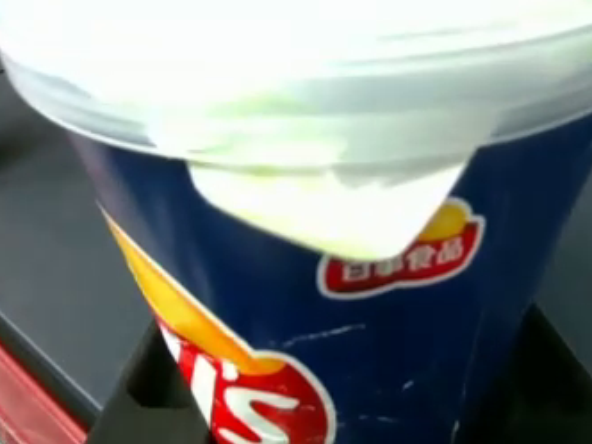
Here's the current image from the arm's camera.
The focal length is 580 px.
Estimate the distance between the camera and point (66, 348). In mm, please. 266 millimeters or so.
Estimate the distance between the camera and point (16, 380). In mm, please. 266 millimeters or so.
Estimate the distance between the camera and point (47, 437). In mm, please. 256 millimeters or so.
Estimate the distance between the camera and point (4, 403). In mm, please. 278 millimeters or so.
Estimate the distance between the camera and point (31, 323). In mm, please. 278 millimeters or so.
Estimate the distance between the camera and point (107, 375). In mm, please. 254 millimeters or so.
